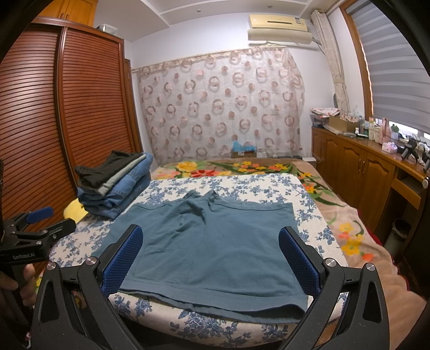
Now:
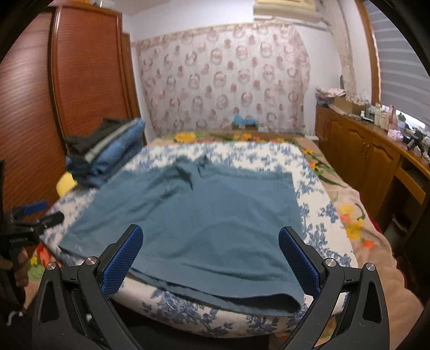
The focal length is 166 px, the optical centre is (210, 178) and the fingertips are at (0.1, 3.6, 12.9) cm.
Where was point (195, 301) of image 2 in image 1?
[218, 317]
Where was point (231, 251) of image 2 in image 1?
[245, 275]
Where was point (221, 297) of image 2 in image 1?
[239, 312]
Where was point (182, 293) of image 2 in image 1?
[206, 312]
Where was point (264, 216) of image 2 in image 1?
[270, 244]
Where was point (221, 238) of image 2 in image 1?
[235, 265]
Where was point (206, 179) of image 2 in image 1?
[217, 213]
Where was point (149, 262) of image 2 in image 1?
[174, 288]
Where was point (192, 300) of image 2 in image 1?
[216, 317]
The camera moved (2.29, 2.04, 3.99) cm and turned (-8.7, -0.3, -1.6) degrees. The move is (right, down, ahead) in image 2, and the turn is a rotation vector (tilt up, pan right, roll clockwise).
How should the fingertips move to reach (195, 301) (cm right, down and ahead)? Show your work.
Match in image 1: (218, 317)
Lens distortion: too large to triangulate
Estimated depth ≈ 14.5 cm
Right of the camera ≈ -1.7 cm
Down from the camera ≈ 13.4 cm
From the fingertips = (right, down, depth) - fingertips = (-1.7, 13.4, 14.5) - (0.1, 3.6, 12.9) = (-1.8, 9.8, 1.6) cm
Between the fingers? no
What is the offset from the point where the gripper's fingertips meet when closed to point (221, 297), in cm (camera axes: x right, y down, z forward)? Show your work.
Match in image 1: (239, 312)
Lens distortion: too large to triangulate
Estimated depth ≈ 14.2 cm
Right of the camera ≈ 1.1 cm
Down from the camera ≈ 12.4 cm
From the fingertips = (right, down, depth) - fingertips = (1.1, 12.4, 14.2) - (0.1, 3.6, 12.9) = (1.0, 8.8, 1.3) cm
Between the fingers? no
